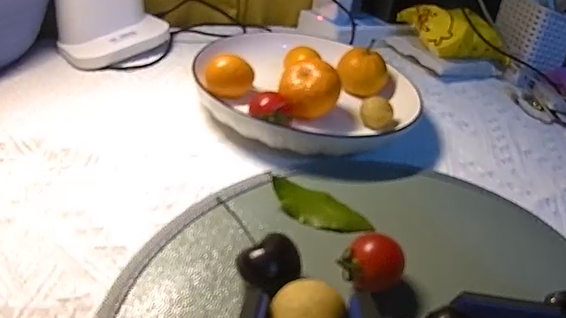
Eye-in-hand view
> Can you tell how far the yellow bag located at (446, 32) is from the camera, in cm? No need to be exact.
Around 40cm.
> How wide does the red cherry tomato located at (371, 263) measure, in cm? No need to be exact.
Around 3cm.
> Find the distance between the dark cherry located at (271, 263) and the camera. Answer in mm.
Around 160mm.
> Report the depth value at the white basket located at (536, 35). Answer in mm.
Around 442mm.
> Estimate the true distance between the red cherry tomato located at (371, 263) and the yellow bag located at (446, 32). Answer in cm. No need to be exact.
Around 35cm.
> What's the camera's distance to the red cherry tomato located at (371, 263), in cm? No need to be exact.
Around 17cm.
